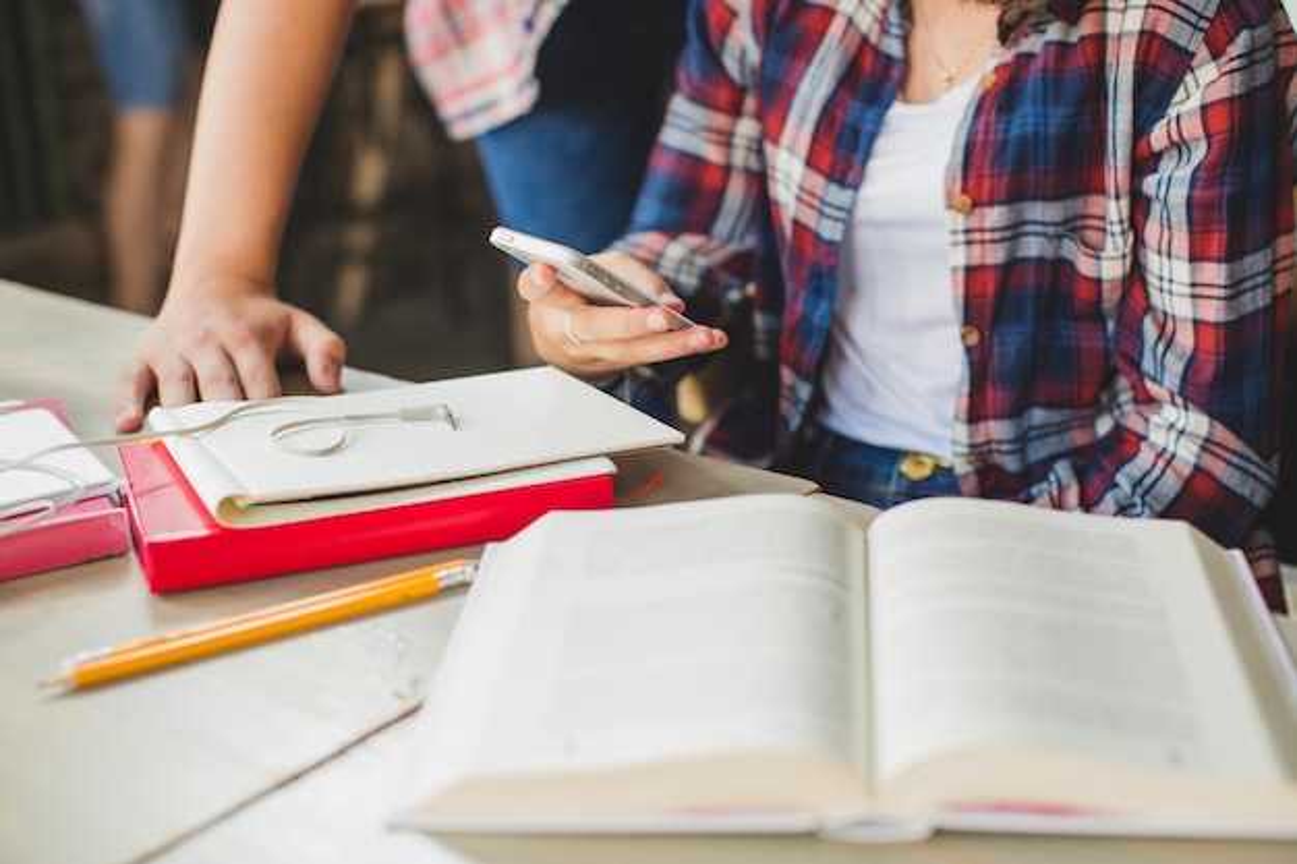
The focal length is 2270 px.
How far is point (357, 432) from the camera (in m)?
0.963
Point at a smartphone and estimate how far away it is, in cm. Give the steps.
Location: (581, 274)
Opposite edges: (492, 231), (693, 326)
Span in the image = √((693 - 492)² + (326 - 231)²) = 222 px
True span ≈ 9.9 cm
Distance = focal length · true span / span in the image = 2270 · 9.9 / 222 = 101.2 cm
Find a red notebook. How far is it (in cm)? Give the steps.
Location: (318, 541)
Opposite edges: (135, 533), (612, 500)
Span in the image = √((612 - 135)² + (533 - 500)²) = 478 px
True span ≈ 19.1 cm
Distance = focal length · true span / span in the image = 2270 · 19.1 / 478 = 90.7 cm
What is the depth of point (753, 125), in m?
1.275
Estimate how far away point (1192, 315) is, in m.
1.108
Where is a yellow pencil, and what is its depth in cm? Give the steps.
Location: (262, 626)
Opposite edges: (42, 684), (473, 568)
Span in the image = √((473 - 42)² + (684 - 568)²) = 446 px
True span ≈ 16.8 cm
Distance = focal length · true span / span in the image = 2270 · 16.8 / 446 = 85.5 cm
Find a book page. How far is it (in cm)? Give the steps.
Location: (657, 641)
Opposite edges: (434, 690), (860, 599)
Span in the image = √((860 - 434)² + (690 - 599)²) = 436 px
True span ≈ 15.1 cm
Distance = focal length · true span / span in the image = 2270 · 15.1 / 436 = 78.6 cm
